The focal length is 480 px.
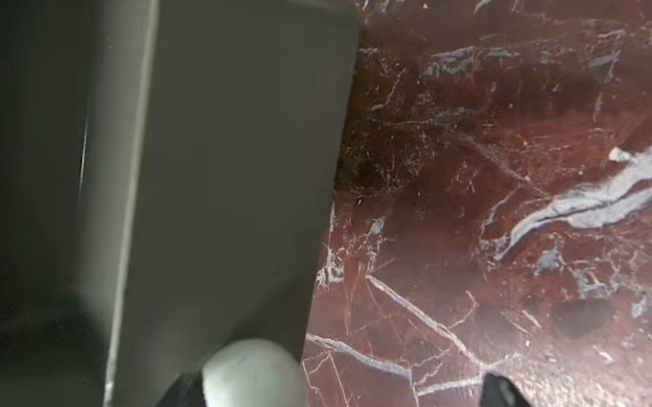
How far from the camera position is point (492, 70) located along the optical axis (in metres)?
0.243

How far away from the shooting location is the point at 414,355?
298 millimetres

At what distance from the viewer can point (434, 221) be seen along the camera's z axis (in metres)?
0.279

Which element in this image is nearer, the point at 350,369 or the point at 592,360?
the point at 592,360

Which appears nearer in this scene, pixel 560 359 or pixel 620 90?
pixel 620 90

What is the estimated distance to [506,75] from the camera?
0.777 feet

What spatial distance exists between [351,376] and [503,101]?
0.659 feet

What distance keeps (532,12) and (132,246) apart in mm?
206

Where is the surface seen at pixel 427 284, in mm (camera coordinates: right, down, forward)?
(59, 42, 287)

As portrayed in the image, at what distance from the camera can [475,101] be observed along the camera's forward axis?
25.2cm

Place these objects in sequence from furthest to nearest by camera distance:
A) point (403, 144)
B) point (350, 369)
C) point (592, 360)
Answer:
point (350, 369) > point (403, 144) > point (592, 360)

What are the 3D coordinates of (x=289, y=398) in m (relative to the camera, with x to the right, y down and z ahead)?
(-0.009, 0.045, 0.129)

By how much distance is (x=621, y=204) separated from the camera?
20.2 cm

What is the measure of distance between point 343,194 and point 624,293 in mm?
179

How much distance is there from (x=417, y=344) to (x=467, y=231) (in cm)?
7.5

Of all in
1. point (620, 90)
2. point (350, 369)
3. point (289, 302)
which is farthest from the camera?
point (350, 369)

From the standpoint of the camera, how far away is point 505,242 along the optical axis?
246 mm

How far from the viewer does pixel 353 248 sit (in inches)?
13.14

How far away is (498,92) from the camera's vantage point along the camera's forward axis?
24.1cm

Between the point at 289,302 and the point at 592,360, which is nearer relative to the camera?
the point at 289,302

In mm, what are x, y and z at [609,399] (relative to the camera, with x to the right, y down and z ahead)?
(122, 76, 216)

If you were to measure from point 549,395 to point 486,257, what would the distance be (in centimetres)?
6.4

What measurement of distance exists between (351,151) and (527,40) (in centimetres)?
13.8
